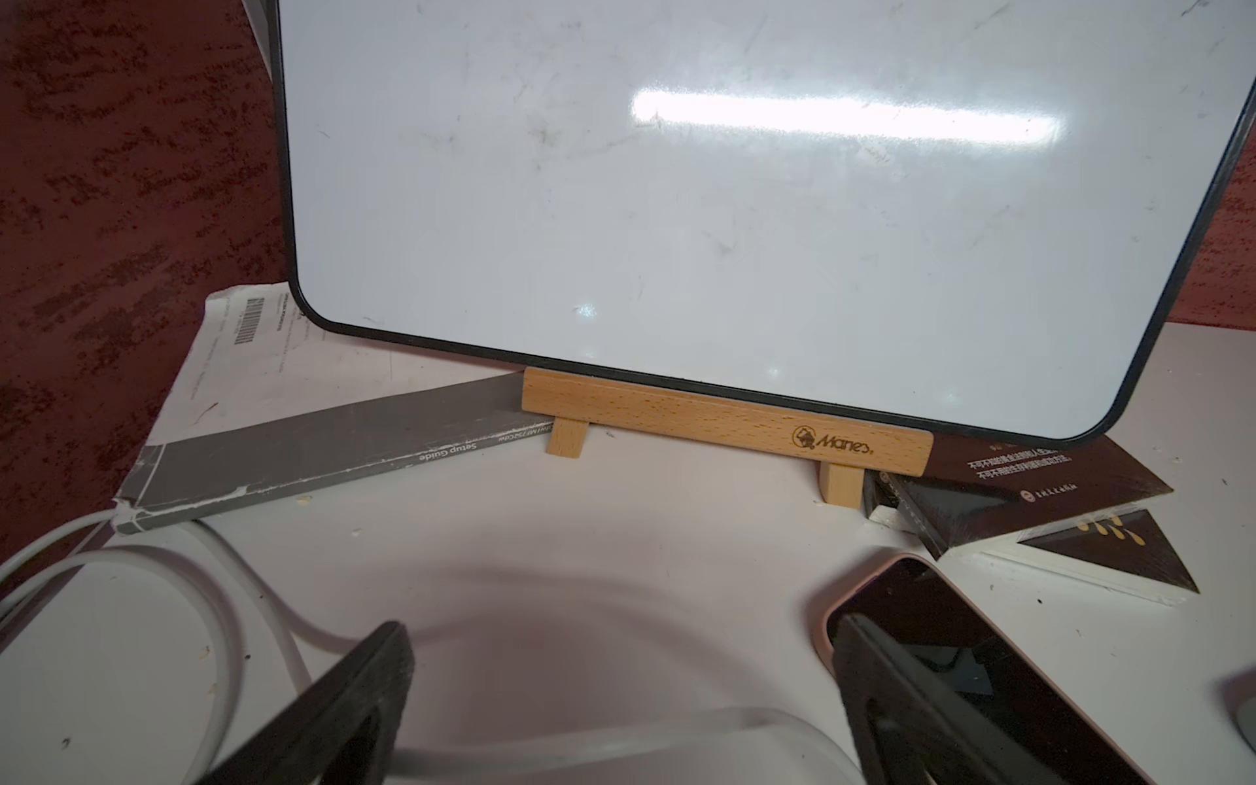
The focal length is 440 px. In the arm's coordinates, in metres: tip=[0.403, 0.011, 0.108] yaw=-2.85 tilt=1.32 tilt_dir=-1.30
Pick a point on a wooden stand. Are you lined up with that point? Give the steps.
Wooden stand: pixel (720, 424)
Spot straight below the gripper: (601, 753)
Gap right in the picture ~ 0.049 m
Gap up in the picture ~ 0.107 m
Picture right, in the arm's axes = (cos(yaw), sin(yaw)) = (cos(-2.85), sin(-2.85)) = (-0.958, -0.287)
Picture up, in the arm's axes = (-sin(yaw), cos(yaw)) = (0.287, -0.958)
Move = gap right * picture right + gap up * picture up = 0.049 * (-0.958, -0.287) + 0.107 * (0.287, -0.958) = (-0.016, -0.117) m
Goal = tip + move = (0.403, 0.011) + (-0.016, -0.117) = (0.387, -0.106) m
Distance to move = sqrt((-0.016)**2 + (-0.117)**2) = 0.118 m
Lined up (within 0.02 m)? 0.118 >= 0.02, so no
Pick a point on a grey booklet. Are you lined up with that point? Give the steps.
Grey booklet: pixel (326, 449)
Spot straight below the gripper: (601, 753)
Gap right in the picture ~ -0.149 m
Gap up in the picture ~ 0.116 m
Picture right, in the arm's axes = (cos(yaw), sin(yaw)) = (cos(-2.85), sin(-2.85)) = (-0.958, -0.287)
Picture up, in the arm's axes = (-sin(yaw), cos(yaw)) = (0.287, -0.958)
Move = gap right * picture right + gap up * picture up = -0.149 * (-0.958, -0.287) + 0.116 * (0.287, -0.958) = (0.176, -0.068) m
Goal = tip + move = (0.403, 0.011) + (0.176, -0.068) = (0.579, -0.057) m
Distance to move = sqrt(0.176**2 + (-0.068)**2) = 0.189 m
Lined up (within 0.02 m)? 0.189 >= 0.02, so no
